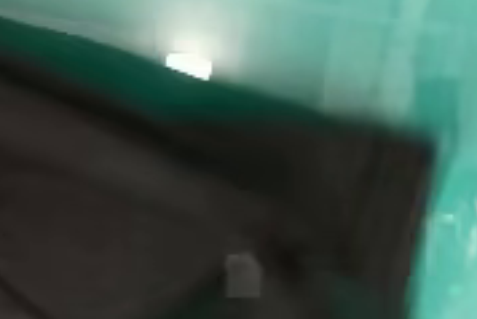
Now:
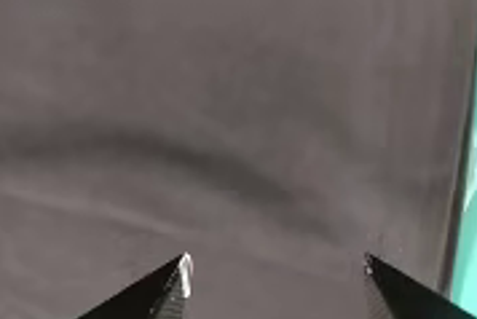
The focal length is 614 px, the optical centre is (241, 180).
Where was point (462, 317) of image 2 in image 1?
on the gripper
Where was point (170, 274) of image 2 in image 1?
on the gripper
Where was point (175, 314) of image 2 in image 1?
on the gripper
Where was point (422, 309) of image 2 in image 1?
on the gripper
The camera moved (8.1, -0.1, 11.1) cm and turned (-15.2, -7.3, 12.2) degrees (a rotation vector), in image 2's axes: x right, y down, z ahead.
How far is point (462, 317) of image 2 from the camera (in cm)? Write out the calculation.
Match in image 1: it moves with the camera, so can't triangulate
Depth by eye ≈ 12.2 cm
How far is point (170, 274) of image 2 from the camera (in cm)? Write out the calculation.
Match in image 1: it moves with the camera, so can't triangulate
Depth by eye ≈ 14.9 cm
